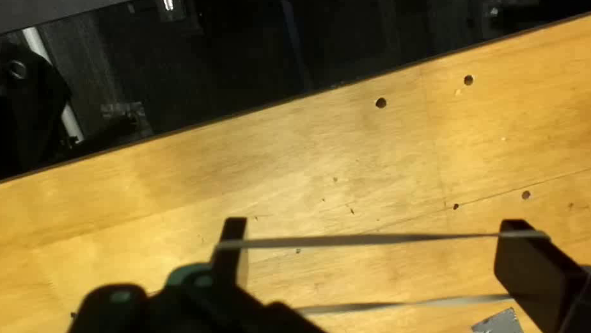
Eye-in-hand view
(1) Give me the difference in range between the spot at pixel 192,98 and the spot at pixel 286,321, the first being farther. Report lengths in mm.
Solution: 1223 millimetres
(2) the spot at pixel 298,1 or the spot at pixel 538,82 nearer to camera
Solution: the spot at pixel 538,82
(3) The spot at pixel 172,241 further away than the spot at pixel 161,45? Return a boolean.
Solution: false
